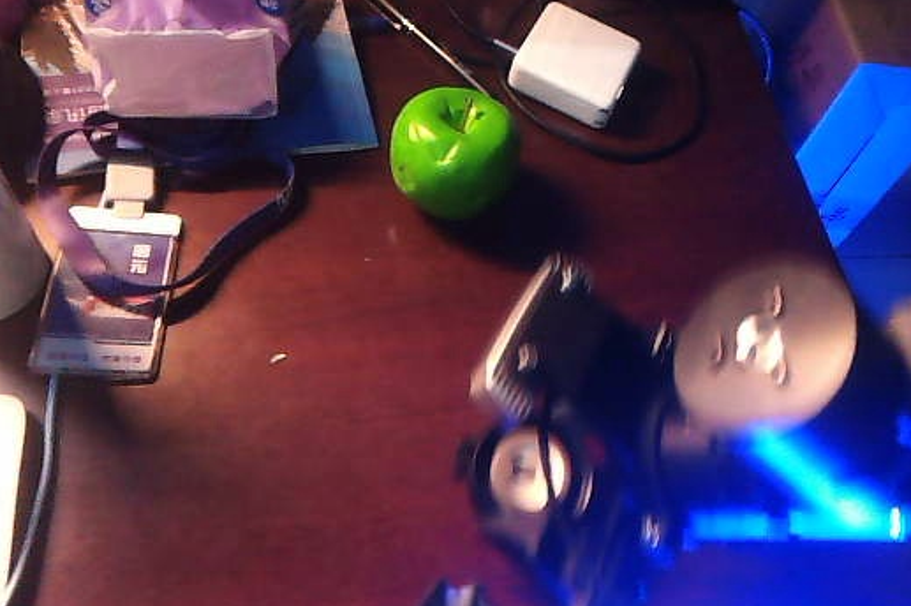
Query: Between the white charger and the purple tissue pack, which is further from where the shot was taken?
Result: The white charger.
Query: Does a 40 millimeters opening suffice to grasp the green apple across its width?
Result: No.
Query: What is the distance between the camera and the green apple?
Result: 464 millimeters.
